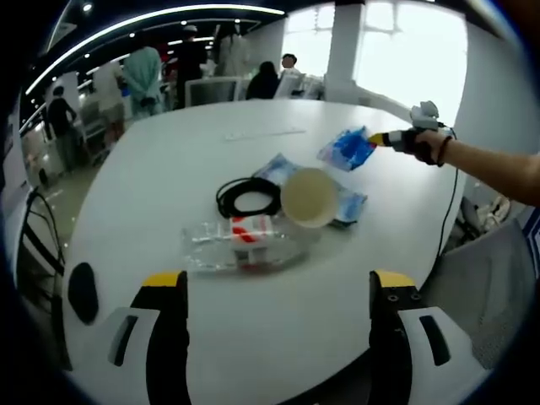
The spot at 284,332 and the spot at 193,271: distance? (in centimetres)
About 13.6 centimetres apart.

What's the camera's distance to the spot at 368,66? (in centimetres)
190.3 centimetres.

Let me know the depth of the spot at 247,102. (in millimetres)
Close to 959 millimetres.

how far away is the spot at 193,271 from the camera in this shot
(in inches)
That's 7.9 inches.

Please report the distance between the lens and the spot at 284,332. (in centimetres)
Roughly 15.5 centimetres from the viewpoint.

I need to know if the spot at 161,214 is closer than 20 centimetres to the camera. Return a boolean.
false

